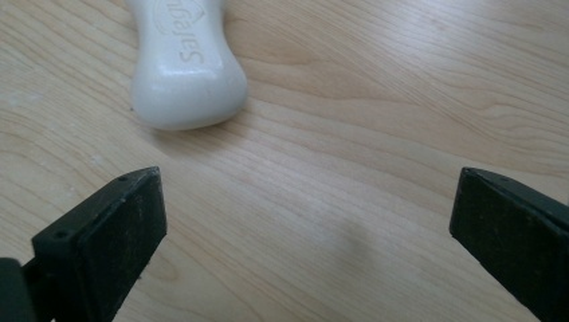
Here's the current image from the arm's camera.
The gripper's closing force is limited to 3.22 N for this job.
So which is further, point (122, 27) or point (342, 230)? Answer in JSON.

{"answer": "point (122, 27)"}

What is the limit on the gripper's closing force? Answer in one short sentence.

The closing force is limited to 3.22 N.

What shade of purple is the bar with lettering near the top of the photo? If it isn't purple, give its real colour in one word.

White

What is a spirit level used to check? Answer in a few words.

Whether a surface is level

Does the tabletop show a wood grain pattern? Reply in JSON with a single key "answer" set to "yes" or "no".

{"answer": "yes"}

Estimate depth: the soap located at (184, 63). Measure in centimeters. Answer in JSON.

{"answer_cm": 12.2}

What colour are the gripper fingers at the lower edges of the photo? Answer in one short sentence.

The gripper fingers are black.

